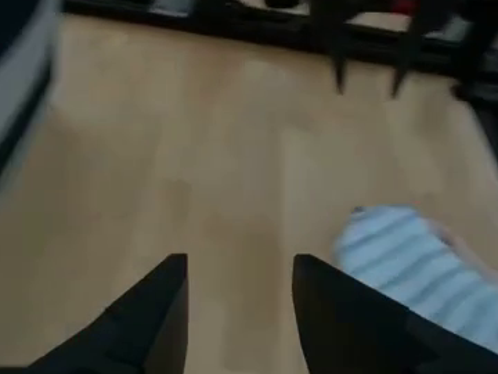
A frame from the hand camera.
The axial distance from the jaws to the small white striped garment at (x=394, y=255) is 23.8 centimeters.
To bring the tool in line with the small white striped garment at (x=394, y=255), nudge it right.
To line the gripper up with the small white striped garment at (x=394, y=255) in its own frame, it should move 14.9 centimeters to the right and 11.5 centimeters down.
